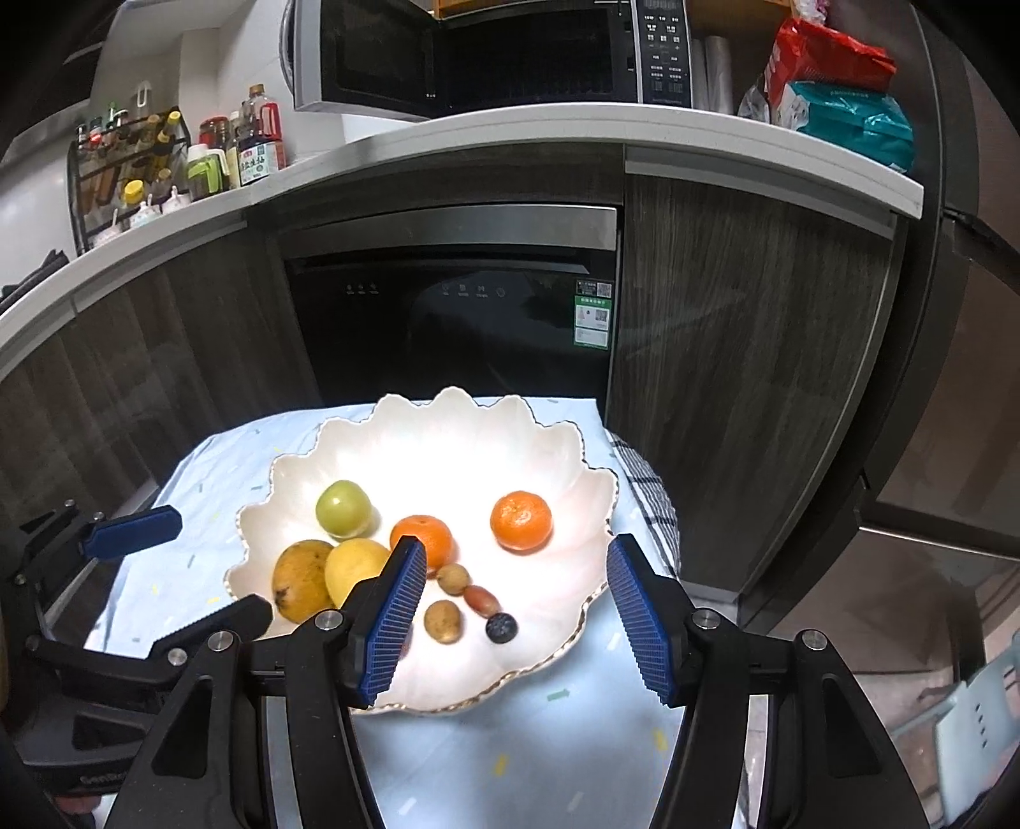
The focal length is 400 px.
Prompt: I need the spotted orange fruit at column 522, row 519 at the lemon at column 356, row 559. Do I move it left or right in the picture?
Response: left

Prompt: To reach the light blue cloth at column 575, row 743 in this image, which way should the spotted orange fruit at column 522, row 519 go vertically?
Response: down

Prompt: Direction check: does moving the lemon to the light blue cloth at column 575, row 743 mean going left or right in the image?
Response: right

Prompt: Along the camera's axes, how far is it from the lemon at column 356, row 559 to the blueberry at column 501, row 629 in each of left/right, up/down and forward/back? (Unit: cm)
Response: right 9.3 cm, down 4.3 cm and back 0.0 cm

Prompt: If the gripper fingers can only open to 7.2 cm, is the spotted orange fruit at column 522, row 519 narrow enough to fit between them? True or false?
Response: true

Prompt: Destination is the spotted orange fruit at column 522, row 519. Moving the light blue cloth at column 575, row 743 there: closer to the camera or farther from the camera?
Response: farther

